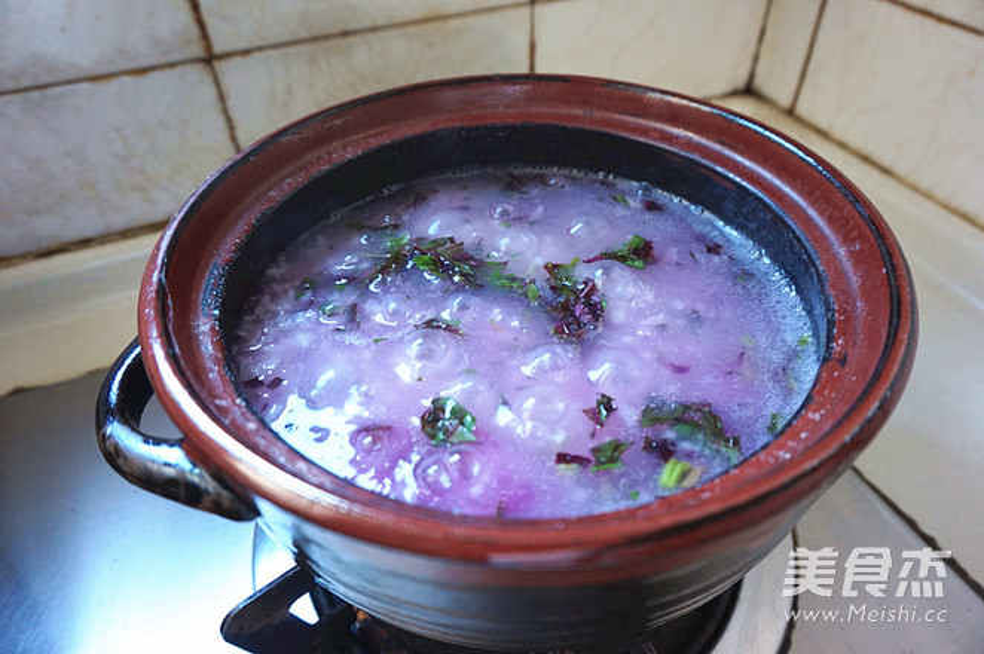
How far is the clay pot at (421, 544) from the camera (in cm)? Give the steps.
Edges: (112, 365), (914, 360)
Actual span ~ 21.7 cm
Span in pixels = sqrt((914 - 112)**2 + (365 - 360)**2) = 802 px
Focal length ~ 830 px
Distance = focal length * actual span / span in pixels = 830 * 21.7 / 802 = 22.5 cm
